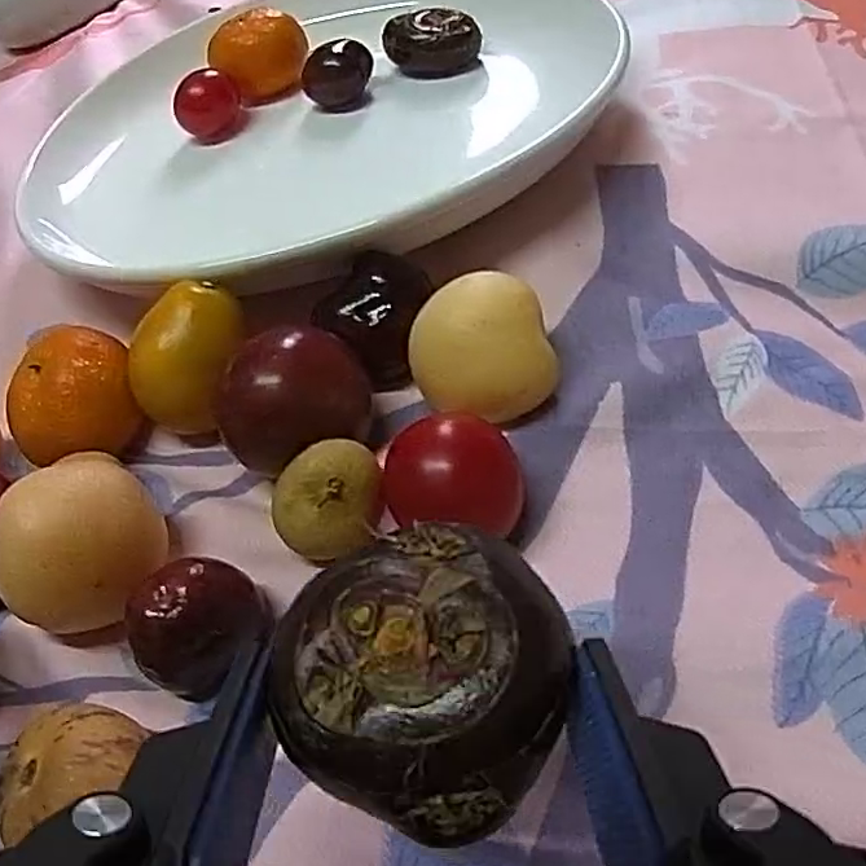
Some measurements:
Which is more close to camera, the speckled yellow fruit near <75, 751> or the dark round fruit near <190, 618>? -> The speckled yellow fruit.
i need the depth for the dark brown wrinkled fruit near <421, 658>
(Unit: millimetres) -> 105 mm.
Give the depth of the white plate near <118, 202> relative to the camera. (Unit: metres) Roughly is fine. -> 0.31 m.
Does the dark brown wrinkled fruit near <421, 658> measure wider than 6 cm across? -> No.
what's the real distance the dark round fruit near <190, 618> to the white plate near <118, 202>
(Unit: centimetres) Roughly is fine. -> 22 cm.
